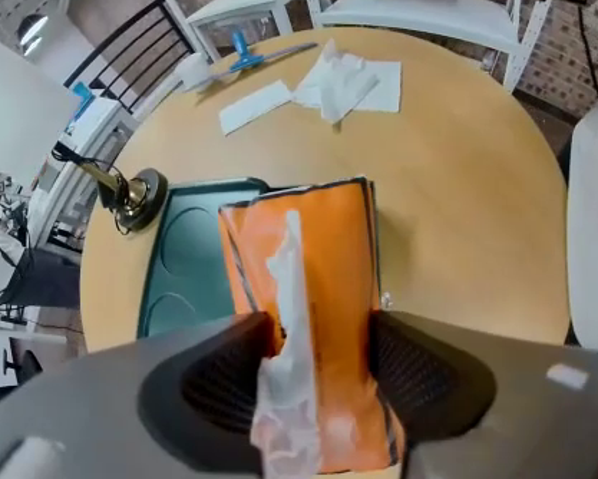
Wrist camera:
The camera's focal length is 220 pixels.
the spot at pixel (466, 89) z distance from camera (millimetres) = 266
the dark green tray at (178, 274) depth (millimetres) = 231
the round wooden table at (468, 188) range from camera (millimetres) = 234
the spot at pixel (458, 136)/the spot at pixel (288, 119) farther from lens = spot at pixel (288, 119)
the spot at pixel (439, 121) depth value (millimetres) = 268
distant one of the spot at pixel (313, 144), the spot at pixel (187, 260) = spot at pixel (313, 144)
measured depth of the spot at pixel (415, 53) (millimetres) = 318
